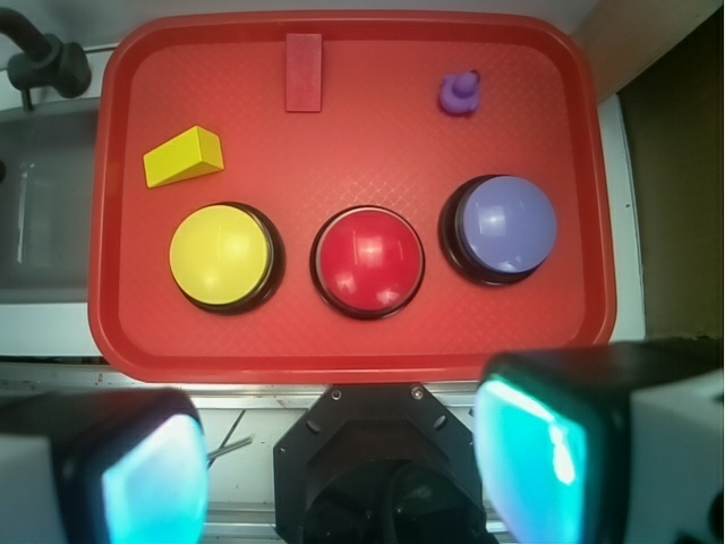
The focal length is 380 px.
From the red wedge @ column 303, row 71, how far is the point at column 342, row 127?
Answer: Approx. 5.4 cm
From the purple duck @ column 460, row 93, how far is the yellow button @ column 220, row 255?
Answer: Approx. 22.5 cm
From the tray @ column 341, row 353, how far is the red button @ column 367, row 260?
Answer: Approx. 7.8 cm
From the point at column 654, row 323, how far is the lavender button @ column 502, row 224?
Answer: Approx. 17.4 cm
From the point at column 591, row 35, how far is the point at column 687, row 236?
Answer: Approx. 18.8 cm
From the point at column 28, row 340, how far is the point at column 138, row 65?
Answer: Approx. 25.2 cm
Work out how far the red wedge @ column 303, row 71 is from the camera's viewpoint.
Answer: Approx. 29.5 cm
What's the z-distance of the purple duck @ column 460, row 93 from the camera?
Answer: Approx. 29.3 cm
